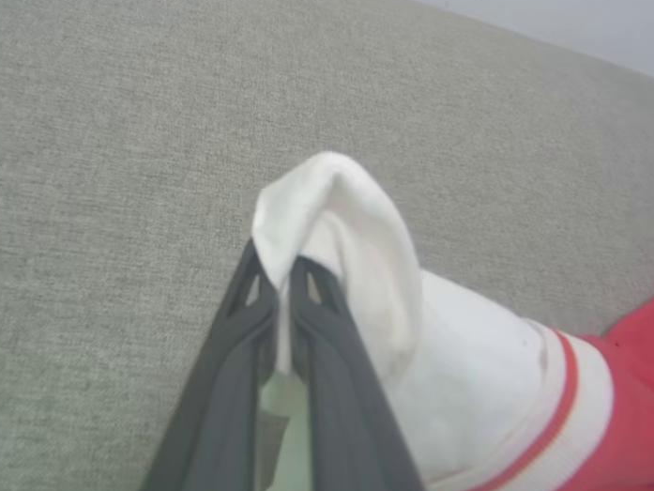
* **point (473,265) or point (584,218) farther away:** Point (584,218)
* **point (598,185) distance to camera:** 27.9 centimetres
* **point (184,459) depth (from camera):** 5.8 centimetres
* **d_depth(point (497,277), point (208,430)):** 14.6 centimetres
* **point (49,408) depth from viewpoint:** 12.8 centimetres
